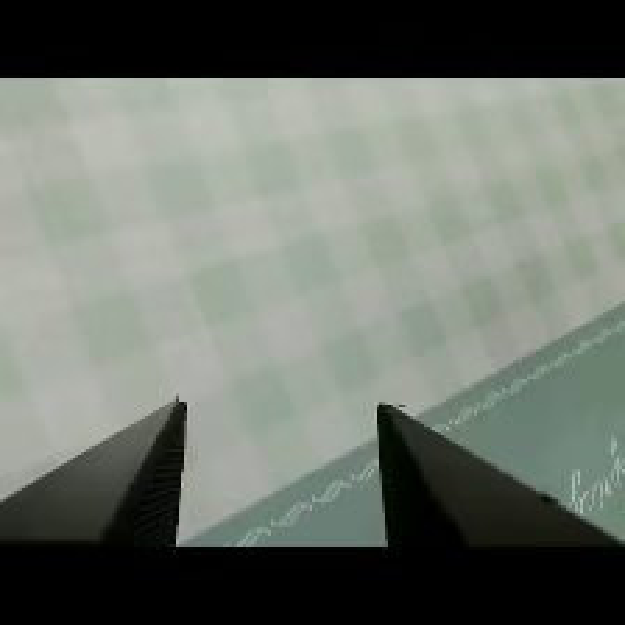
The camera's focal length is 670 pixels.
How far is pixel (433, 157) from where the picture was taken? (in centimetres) Depth: 57.9 centimeters.
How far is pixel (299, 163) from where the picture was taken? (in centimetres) Depth: 50.3 centimeters.
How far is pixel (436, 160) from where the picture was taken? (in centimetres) Depth: 58.0 centimeters.
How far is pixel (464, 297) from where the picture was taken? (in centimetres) Depth: 55.6 centimeters.
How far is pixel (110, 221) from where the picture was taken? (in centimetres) Depth: 41.5 centimeters.
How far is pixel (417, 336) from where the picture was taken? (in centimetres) Depth: 52.0 centimeters.
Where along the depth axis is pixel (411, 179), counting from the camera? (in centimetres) Roughly 55.9 centimeters.
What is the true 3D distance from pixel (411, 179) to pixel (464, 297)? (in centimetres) The distance is about 10.7 centimeters.
